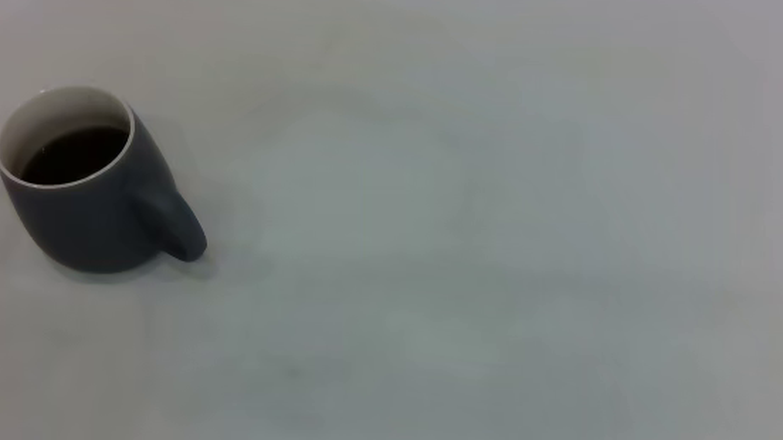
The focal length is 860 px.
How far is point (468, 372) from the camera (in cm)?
53.0
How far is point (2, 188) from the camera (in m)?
0.60
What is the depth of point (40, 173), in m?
0.54
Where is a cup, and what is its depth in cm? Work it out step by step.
Position in the image: (104, 220)
Endpoints: (26, 226), (159, 153)
Apparent size = √((159 - 26)² + (226 - 153)²) = 152 px
Physical size ≈ 9.3 cm
Depth = focal length × physical size / apparent size = 860 × 9.3 / 152 = 52.6 cm
